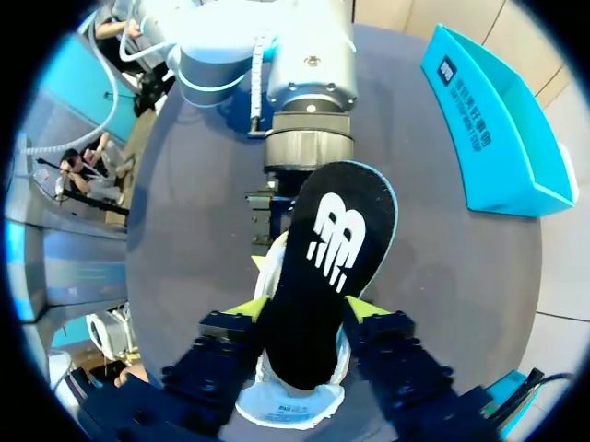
Wider than 9 cm? I mean the dark insole at pixel (345,212). (Y/N)
N

distance from camera to the dark insole at pixel (345,212)? Use centimetres.
10.3

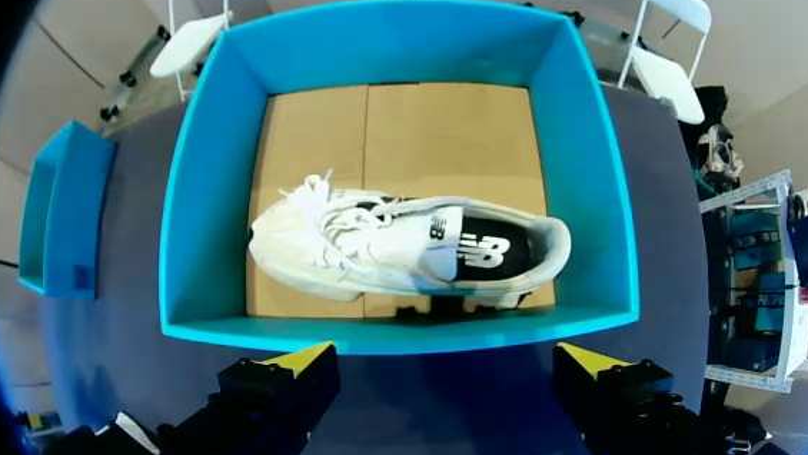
Wider than 3 cm? I mean the white sneaker at pixel (342,245). (Y/N)
Y

distance from camera to the white sneaker at pixel (342,245)? Use centimetres.
22.5

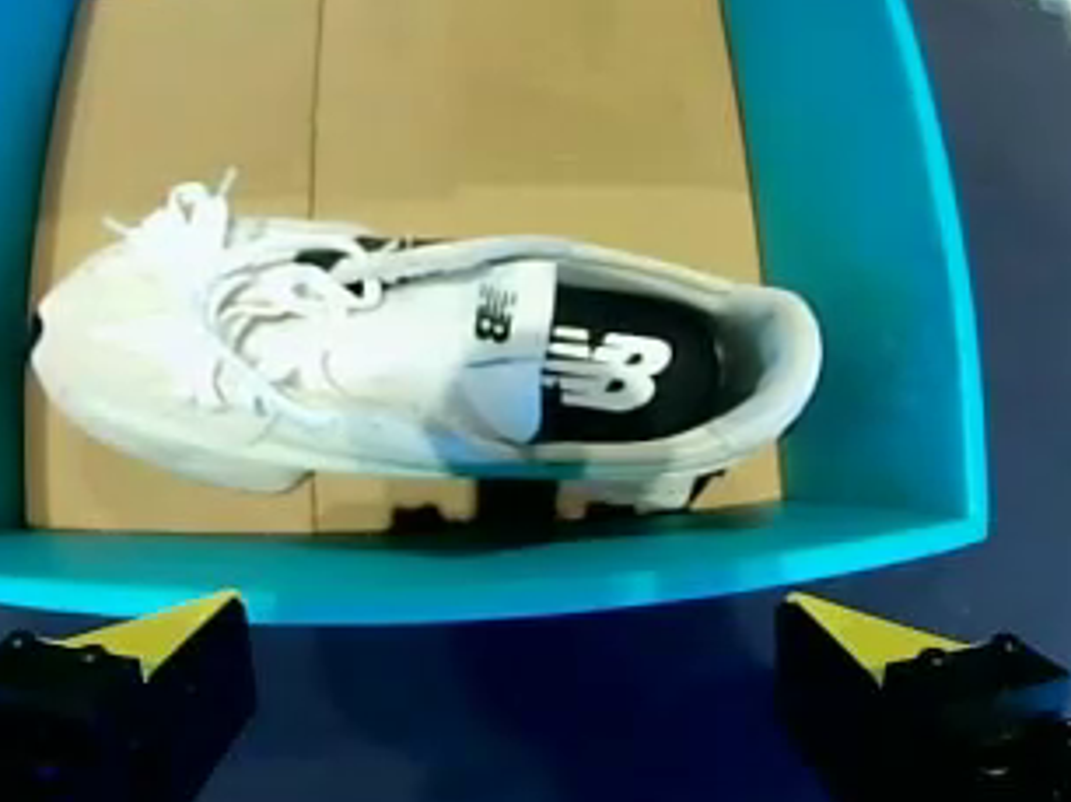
distance from camera to the white sneaker at pixel (260,355)? Use centimetres.
22.4

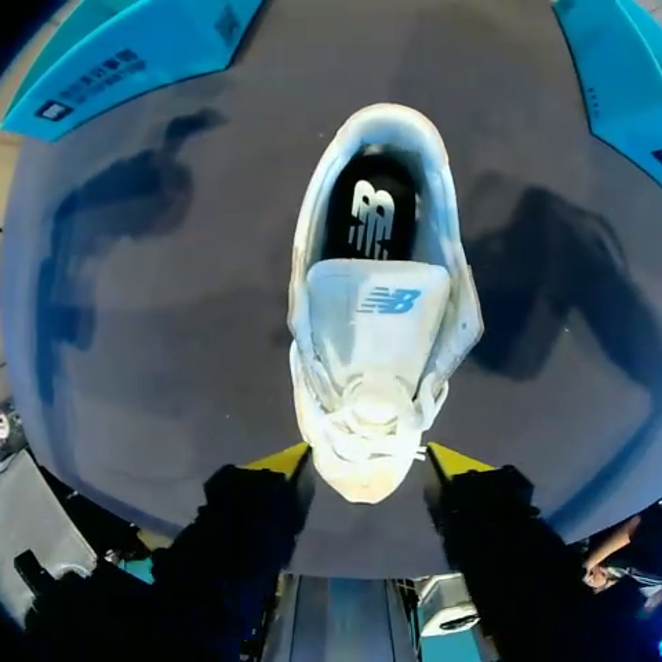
distance from camera to the black insole at pixel (370,221)? Use centimetres.
18.3

